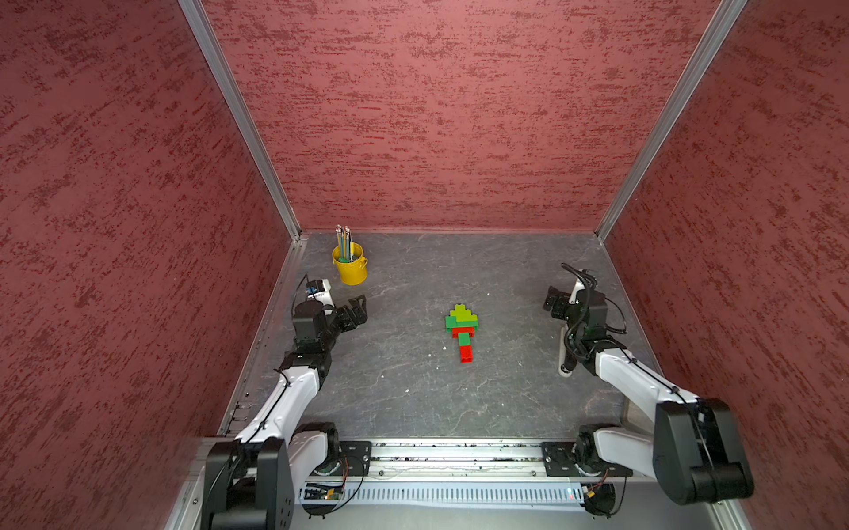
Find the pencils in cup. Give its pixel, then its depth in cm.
(344, 243), 100.3 cm
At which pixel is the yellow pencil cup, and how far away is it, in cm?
(353, 267), 101.4 cm
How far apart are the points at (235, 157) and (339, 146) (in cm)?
29.0
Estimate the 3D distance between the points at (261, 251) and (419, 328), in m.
0.572
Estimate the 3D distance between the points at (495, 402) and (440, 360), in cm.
18.3
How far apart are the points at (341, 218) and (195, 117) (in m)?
0.535
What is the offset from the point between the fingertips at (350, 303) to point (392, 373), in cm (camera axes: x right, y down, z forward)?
11.1, 19.8, 1.9
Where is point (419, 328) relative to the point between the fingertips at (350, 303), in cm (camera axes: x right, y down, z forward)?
18.3, 9.1, 10.8
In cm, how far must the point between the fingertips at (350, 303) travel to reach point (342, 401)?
25.7
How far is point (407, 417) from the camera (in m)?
0.819
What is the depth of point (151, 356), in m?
0.634
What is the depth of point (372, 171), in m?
1.051
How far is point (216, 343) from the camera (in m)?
0.824
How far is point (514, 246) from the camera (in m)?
1.194
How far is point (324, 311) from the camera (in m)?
0.689
